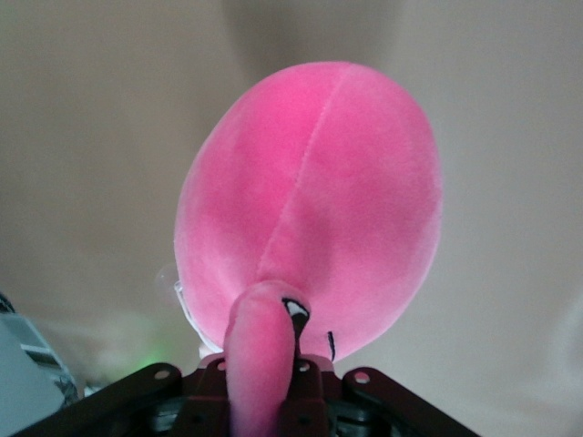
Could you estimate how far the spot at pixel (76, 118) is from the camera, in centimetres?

Looks like 45.3 cm.

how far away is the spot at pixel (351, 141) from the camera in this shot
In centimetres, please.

The camera is 15.8 cm from the spot at pixel (351, 141).

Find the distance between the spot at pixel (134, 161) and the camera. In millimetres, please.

Depth: 474 mm.

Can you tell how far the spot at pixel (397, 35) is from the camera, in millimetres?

Depth: 326 mm.

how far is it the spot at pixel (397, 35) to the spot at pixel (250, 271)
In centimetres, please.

The distance is about 29.0 cm.

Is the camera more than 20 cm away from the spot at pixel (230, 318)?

no

